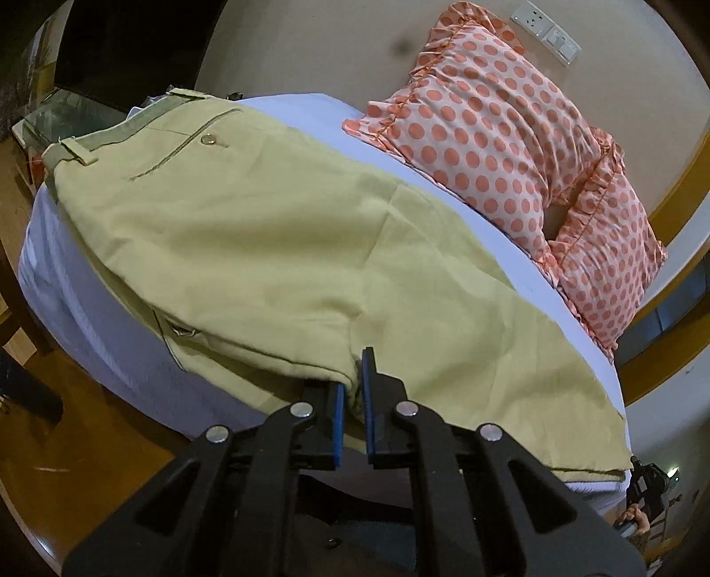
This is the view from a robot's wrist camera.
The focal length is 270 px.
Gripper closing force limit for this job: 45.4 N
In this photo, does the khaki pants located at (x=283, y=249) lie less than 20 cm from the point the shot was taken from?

yes

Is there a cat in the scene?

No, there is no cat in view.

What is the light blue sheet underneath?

The khaki pants and the pillows

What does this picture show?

A black two-fingered gripper is at the edge of a sheet-covered surface where a garment is laid out in front of ruffled, polka-dot cushions.

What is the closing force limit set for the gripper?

The gripper's closing force limit is 45.4 N.

